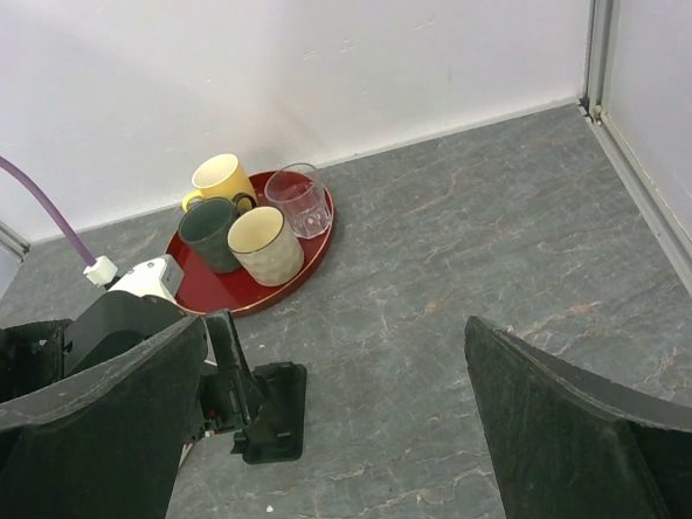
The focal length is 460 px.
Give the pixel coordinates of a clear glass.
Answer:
(300, 199)

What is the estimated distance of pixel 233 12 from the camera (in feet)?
2.160

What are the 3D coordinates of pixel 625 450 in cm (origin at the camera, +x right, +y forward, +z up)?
(4.1, 6.7, -2.8)

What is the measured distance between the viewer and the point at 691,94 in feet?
1.592

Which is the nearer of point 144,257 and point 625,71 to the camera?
point 625,71

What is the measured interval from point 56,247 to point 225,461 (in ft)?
2.226

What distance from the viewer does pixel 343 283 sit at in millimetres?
635

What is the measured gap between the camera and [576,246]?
55.7cm

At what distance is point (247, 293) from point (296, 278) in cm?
9.2

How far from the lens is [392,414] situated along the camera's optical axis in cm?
49.6

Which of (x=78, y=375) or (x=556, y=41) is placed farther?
(x=556, y=41)

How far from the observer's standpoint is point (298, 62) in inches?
28.08

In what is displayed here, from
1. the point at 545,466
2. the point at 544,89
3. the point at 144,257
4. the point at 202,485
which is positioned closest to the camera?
the point at 545,466

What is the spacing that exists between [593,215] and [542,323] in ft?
0.561

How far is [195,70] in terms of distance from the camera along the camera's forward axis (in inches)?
28.48

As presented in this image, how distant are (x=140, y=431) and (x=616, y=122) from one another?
76.9cm

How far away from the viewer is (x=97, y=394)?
0.085m

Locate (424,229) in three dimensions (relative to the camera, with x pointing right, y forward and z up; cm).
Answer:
(11.2, 65.0, 4.2)
